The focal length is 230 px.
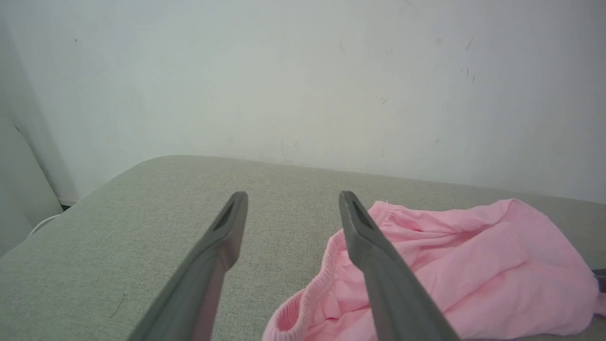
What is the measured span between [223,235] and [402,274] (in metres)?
0.06

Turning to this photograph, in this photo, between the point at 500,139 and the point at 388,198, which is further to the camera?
the point at 500,139

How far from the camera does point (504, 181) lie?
596 mm

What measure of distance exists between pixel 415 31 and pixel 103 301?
65.0 centimetres

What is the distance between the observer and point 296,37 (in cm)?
49.6

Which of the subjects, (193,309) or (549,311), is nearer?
(193,309)

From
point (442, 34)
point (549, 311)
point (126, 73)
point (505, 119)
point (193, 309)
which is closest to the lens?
point (193, 309)

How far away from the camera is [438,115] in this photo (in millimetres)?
541

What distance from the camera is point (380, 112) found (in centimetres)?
55.4

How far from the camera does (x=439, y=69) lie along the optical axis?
49.3 cm

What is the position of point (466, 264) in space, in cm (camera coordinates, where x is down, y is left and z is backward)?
(8.2, -16.3, -22.2)

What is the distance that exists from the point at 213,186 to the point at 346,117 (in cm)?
36.1

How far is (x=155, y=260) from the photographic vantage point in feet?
0.81

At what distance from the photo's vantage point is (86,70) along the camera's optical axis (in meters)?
0.58

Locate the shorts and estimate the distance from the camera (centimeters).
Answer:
[450, 275], 21.2 centimeters

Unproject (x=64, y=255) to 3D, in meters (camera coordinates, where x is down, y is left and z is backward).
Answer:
(0.085, 0.272, -0.252)

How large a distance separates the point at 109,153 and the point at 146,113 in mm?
219

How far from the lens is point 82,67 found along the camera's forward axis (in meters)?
0.58
